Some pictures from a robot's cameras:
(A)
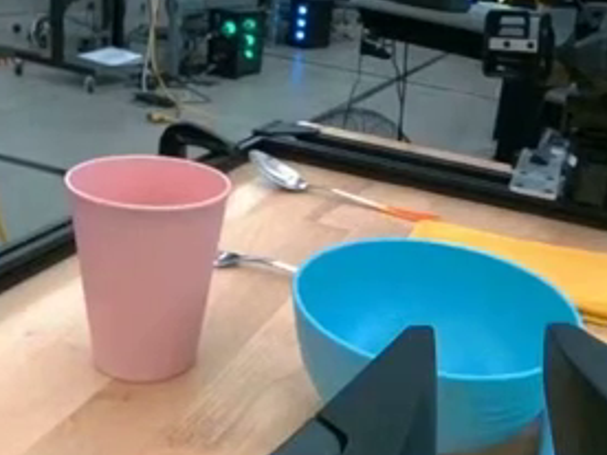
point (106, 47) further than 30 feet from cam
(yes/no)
no
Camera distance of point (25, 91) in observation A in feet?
15.9
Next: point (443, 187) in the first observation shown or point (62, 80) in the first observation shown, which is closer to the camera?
point (443, 187) in the first observation shown
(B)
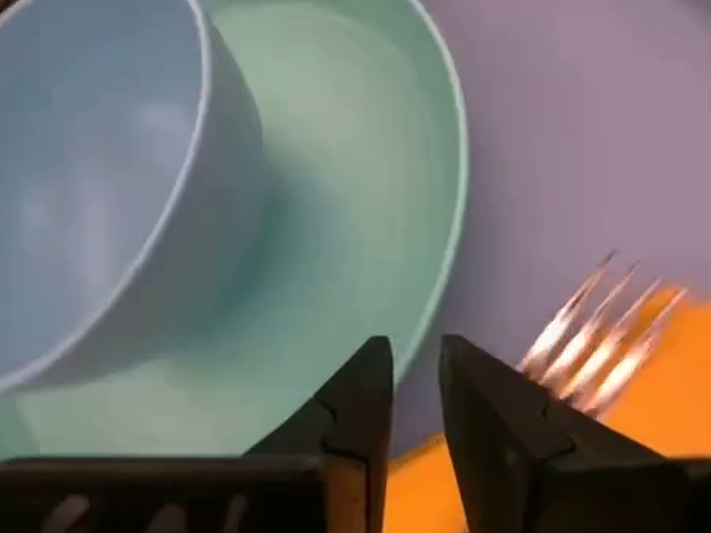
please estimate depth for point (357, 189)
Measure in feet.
0.6
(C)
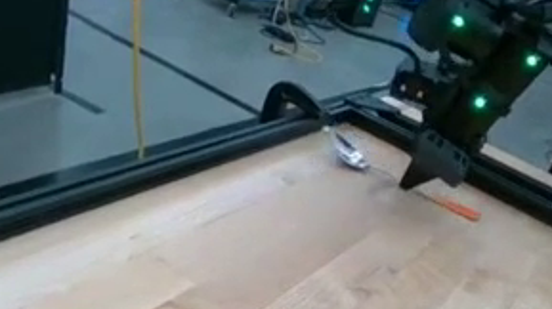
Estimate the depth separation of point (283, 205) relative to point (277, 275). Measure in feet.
0.4
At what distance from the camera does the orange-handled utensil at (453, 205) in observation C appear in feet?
2.3
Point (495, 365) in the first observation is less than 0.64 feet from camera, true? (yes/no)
no
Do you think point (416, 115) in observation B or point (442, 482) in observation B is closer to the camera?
point (442, 482) in observation B
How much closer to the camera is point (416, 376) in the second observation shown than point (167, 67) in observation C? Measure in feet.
11.7
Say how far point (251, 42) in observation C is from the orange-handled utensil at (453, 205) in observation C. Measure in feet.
13.2
